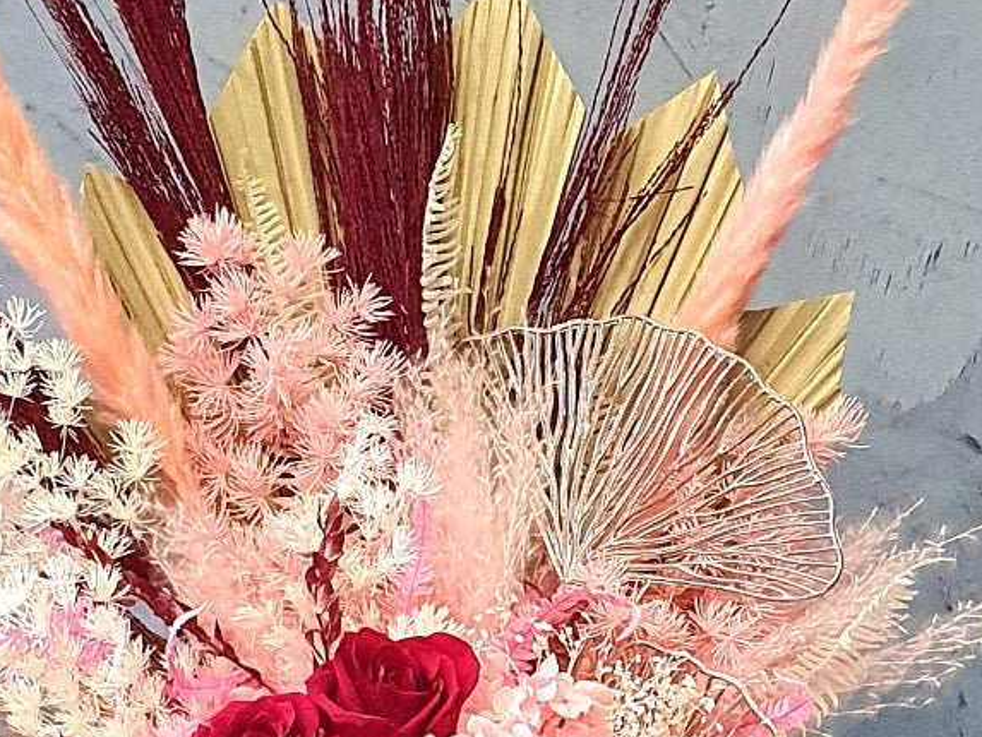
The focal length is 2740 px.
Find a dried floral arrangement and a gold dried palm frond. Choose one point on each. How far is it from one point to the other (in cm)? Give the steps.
Dried floral arrangement: pixel (317, 432), depth: about 87.5 cm
Gold dried palm frond: pixel (496, 194), depth: about 92.4 cm
Difference in the image plane: about 9.9 cm
Depth difference = 92.4 - 87.5 = 4.9 cm
Total distance = sqrt(difference in the image plane^2 + depth difference^2) = sqrt(9.9^2 + 4.9^2) = 11.0 cm
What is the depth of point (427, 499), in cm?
87.1
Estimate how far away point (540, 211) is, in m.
0.928
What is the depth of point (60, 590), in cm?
86.0
